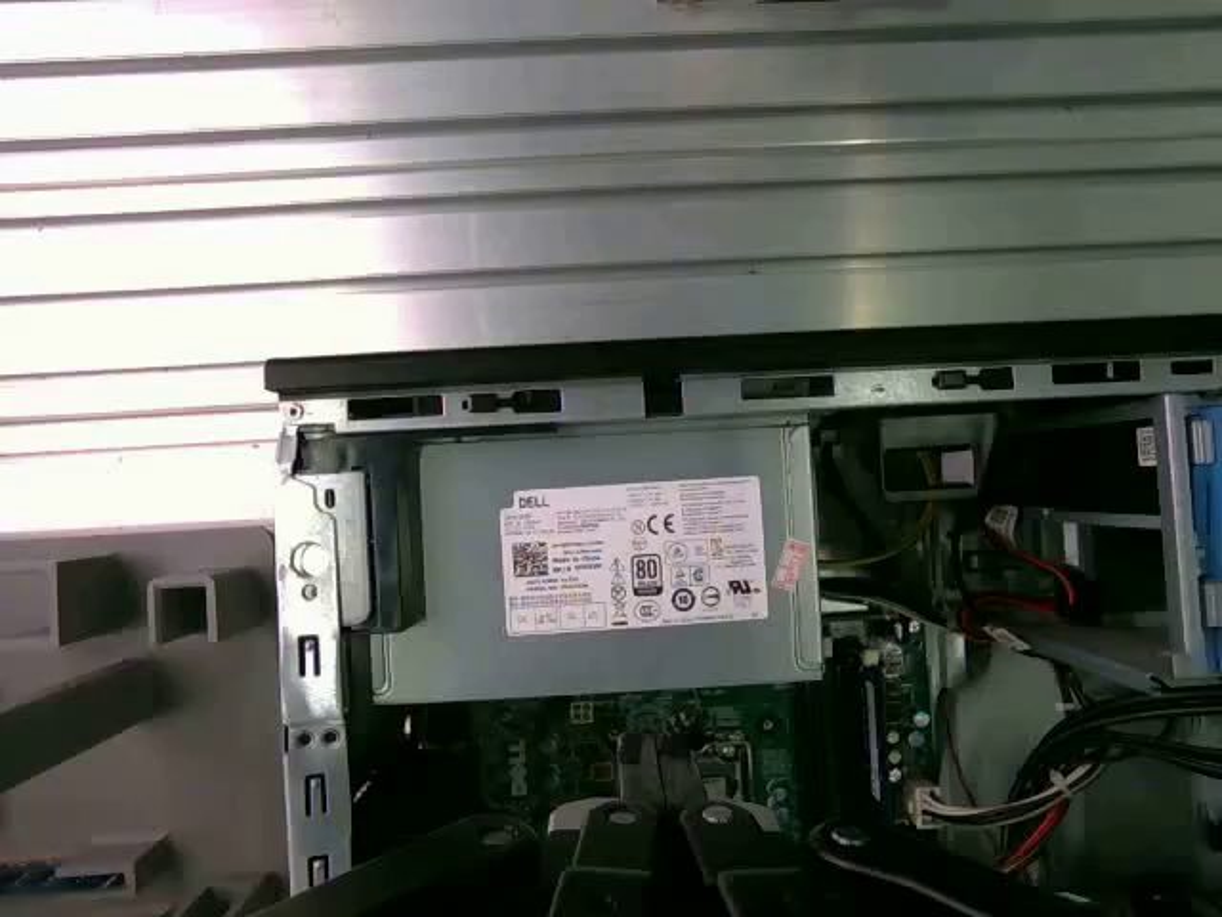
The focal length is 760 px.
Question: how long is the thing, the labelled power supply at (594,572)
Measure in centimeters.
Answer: About 10.6 cm, I think.

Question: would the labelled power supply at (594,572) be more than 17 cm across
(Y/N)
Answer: N

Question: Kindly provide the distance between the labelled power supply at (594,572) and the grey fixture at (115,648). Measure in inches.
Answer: 11.2 in or so.

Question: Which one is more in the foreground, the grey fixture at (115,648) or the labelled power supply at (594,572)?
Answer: The labelled power supply sits closer.

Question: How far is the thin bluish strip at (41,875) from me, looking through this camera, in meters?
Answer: About 0.348 m from the camera.

